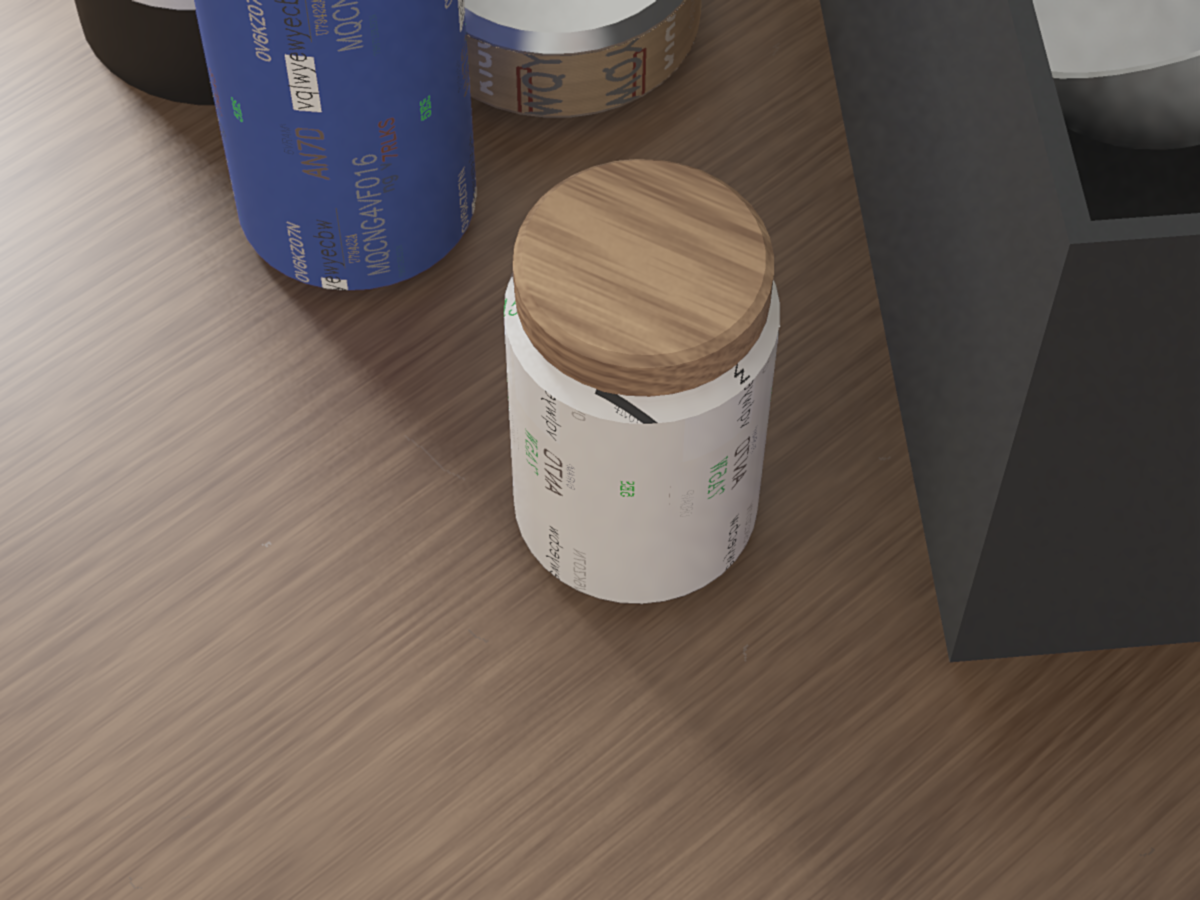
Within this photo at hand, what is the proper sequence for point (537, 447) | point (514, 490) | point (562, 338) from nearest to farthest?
point (562, 338), point (537, 447), point (514, 490)

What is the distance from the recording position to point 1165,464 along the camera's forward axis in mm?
502

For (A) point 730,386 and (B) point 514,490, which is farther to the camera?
(B) point 514,490

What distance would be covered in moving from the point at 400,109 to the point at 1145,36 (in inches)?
8.28

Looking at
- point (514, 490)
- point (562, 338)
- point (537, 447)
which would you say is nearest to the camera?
point (562, 338)

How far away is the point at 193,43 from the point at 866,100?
0.19 metres

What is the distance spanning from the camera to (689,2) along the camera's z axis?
656 mm

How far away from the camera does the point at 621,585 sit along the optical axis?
568 mm

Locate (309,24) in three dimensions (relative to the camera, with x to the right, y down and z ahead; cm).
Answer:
(-6.8, -9.9, 53.9)

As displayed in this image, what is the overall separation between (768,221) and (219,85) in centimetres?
16.1

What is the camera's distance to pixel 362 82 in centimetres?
55.9

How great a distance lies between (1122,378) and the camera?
18.55 inches

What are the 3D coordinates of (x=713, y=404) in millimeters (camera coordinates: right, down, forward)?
(25, -10, 509)

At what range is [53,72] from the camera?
2.219 ft

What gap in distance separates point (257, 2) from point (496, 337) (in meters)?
0.13

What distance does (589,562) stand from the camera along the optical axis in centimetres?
56.3

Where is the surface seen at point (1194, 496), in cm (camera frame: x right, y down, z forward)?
(13.3, 1.0, 51.5)

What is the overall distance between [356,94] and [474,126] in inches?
4.22

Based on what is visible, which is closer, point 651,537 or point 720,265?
point 720,265

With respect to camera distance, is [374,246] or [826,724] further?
[374,246]

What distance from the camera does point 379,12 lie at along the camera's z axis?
54.1cm

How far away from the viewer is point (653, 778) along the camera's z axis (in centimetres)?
55.7

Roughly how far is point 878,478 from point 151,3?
238 mm
